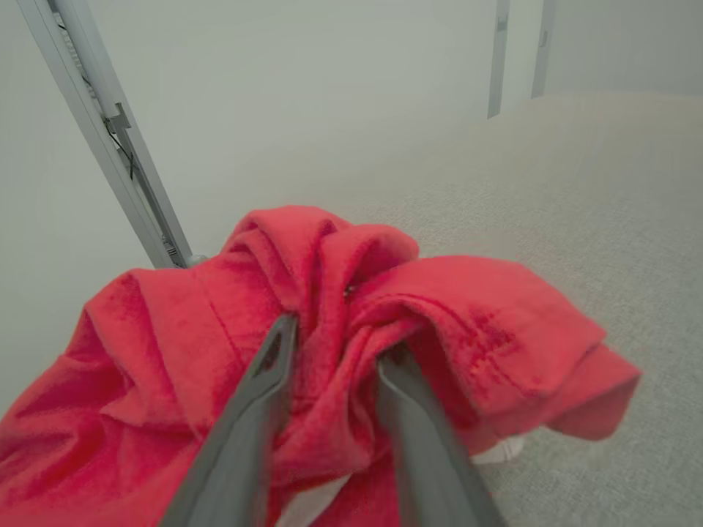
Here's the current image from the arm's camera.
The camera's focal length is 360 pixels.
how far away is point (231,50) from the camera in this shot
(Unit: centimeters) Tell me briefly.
Seen from the camera, point (231,50) lies at a depth of 57.8 centimeters.
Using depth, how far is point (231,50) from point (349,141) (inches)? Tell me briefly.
The straight-line distance between point (231,50) and point (349,141) is 11.9 inches.
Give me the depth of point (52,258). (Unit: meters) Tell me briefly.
In this image, the depth of point (52,258) is roughly 0.489 meters.
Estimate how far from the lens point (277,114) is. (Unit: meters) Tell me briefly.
Point (277,114) appears at a camera distance of 0.671 meters.
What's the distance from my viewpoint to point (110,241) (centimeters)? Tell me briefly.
Along the camera's viewing axis, point (110,241) is 53.9 centimeters out.
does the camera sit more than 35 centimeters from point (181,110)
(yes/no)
Yes
